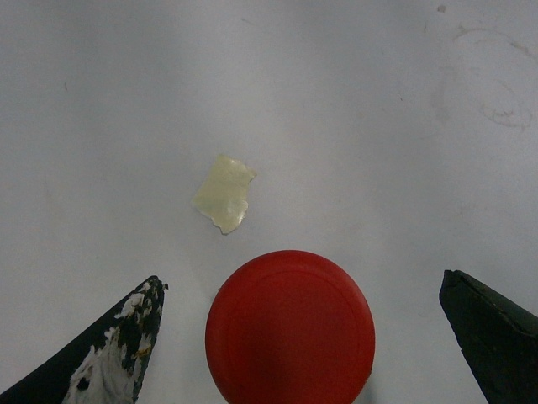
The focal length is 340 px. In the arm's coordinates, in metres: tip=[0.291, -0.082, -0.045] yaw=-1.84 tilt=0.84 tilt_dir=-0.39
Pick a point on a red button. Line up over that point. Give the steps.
Red button: pixel (290, 329)
Spot straight below the gripper: (305, 289)
Offset right in the picture ≈ -0.009 m
Offset up in the picture ≈ -0.010 m
Picture right, in the arm's axes = (cos(yaw), sin(yaw)) = (cos(-1.84), sin(-1.84)) = (-0.266, -0.964)
Picture up, in the arm's axes = (-sin(yaw), cos(yaw)) = (0.964, -0.266)
Move = offset right * picture right + offset up * picture up = -0.009 * (-0.266, -0.964) + (-0.010) * (0.964, -0.266) = (-0.007, 0.011) m
Goal = tip + move = (0.291, -0.082) + (-0.007, 0.011) = (0.284, -0.071) m
Length of the move = sqrt((-0.007)^2 + 0.011^2) = 0.013 m
Lined up before the move (within 0.02 m)? 0.013 < 0.02, so yes
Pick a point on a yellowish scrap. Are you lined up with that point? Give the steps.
Yellowish scrap: pixel (224, 194)
Spot straight below the gripper: (305, 289)
Offset right in the picture ≈ -0.025 m
Offset up in the picture ≈ 0.045 m
Picture right, in the arm's axes = (cos(yaw), sin(yaw)) = (cos(-1.84), sin(-1.84)) = (-0.266, -0.964)
Picture up, in the arm's axes = (-sin(yaw), cos(yaw)) = (0.964, -0.266)
Move = offset right * picture right + offset up * picture up = -0.025 * (-0.266, -0.964) + 0.045 * (0.964, -0.266) = (0.050, 0.012) m
Goal = tip + move = (0.291, -0.082) + (0.050, 0.012) = (0.341, -0.070) m
Length of the move = sqrt(0.050^2 + 0.012^2) = 0.051 m
Lined up (within 0.02 m)? 0.051 >= 0.02, so no
